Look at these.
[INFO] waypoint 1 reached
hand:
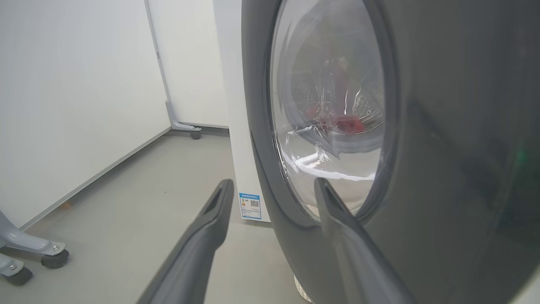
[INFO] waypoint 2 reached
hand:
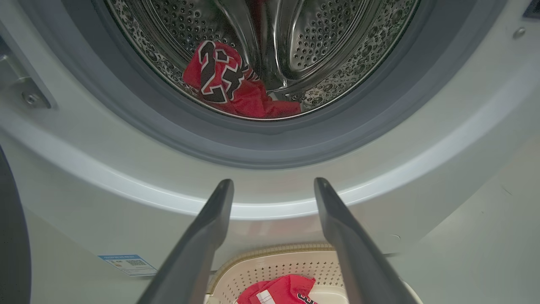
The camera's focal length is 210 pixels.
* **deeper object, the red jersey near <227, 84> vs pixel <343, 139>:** red jersey near <227, 84>
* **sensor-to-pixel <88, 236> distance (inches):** 10
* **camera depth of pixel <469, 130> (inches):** 8
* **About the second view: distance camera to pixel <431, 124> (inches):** 8
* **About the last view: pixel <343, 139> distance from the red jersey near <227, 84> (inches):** 6
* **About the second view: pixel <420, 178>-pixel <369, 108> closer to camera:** pixel <369, 108>
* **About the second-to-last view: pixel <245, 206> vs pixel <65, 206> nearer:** pixel <245, 206>
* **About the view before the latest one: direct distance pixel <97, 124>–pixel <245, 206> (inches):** 28
